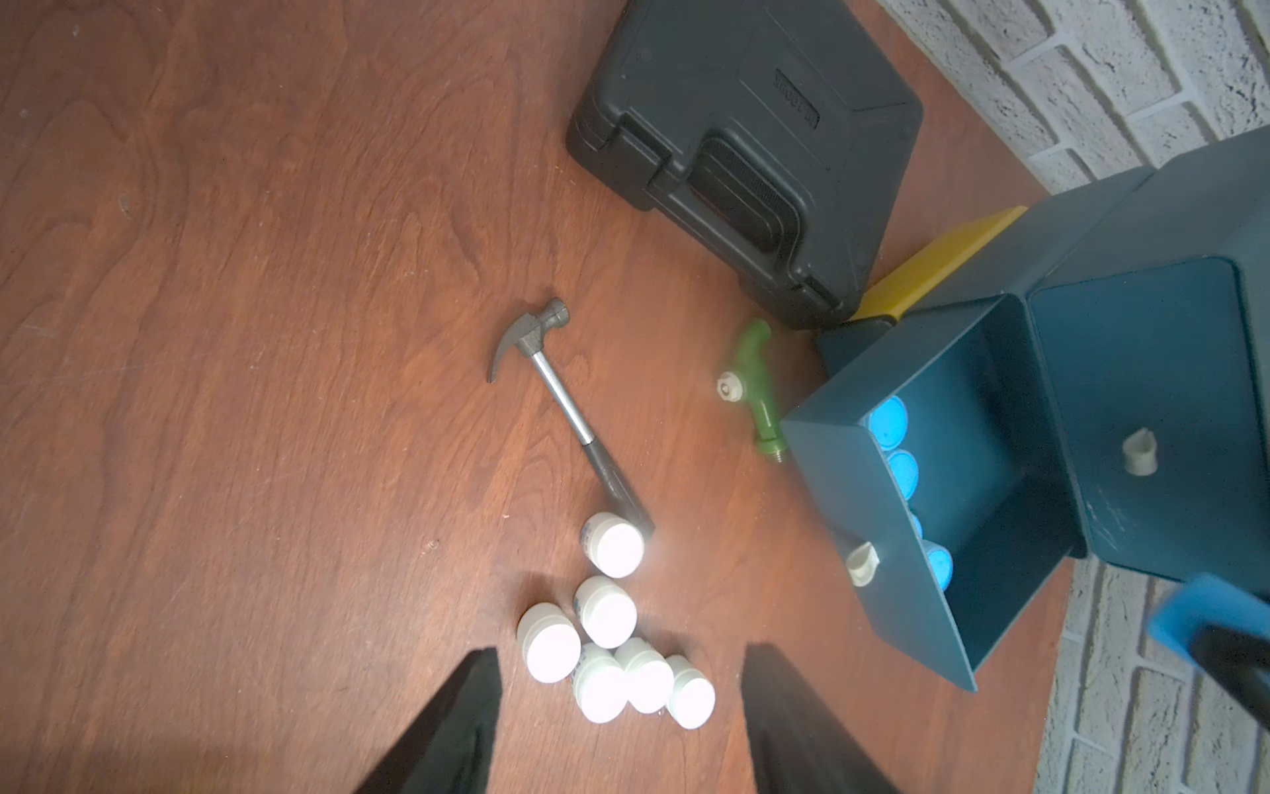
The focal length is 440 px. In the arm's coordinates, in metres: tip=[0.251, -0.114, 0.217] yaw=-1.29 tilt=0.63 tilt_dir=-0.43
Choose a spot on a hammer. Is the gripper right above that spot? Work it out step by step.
Hammer: at (531, 326)
Going straight down, the gripper lands at: (487, 490)
Offset right in the image ~ 0.025 m
Offset up in the image ~ 0.097 m
Image right, in the arm's axes = (cos(yaw), sin(yaw)) = (cos(-1.29), sin(-1.29)) = (0.277, -0.961)
Image up, in the arm's axes = (-sin(yaw), cos(yaw)) = (0.961, 0.277)
Move = offset right * image right + offset up * image up = 0.025 * (0.277, -0.961) + 0.097 * (0.961, 0.277) = (0.100, 0.003) m
Goal = tip + move = (0.251, -0.114) + (0.100, 0.003) = (0.351, -0.111) m
Distance to move = sqrt(0.100**2 + 0.003**2) = 0.100 m
Lined up (within 0.02 m)? 0.100 >= 0.02, so no
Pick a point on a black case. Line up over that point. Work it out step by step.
Black case: at (747, 117)
Going straight down, the gripper lands at: (487, 490)
Offset right in the image ~ 0.151 m
Offset up in the image ~ 0.222 m
Image right, in the arm's axes = (cos(yaw), sin(yaw)) = (cos(-1.29), sin(-1.29)) = (0.277, -0.961)
Image up, in the arm's axes = (-sin(yaw), cos(yaw)) = (0.961, 0.277)
Move = offset right * image right + offset up * image up = 0.151 * (0.277, -0.961) + 0.222 * (0.961, 0.277) = (0.255, -0.084) m
Goal = tip + move = (0.251, -0.114) + (0.255, -0.084) = (0.506, -0.198) m
Distance to move = sqrt(0.255**2 + (-0.084)**2) = 0.268 m
Lined up before moving (within 0.02 m)? 0.268 >= 0.02, so no
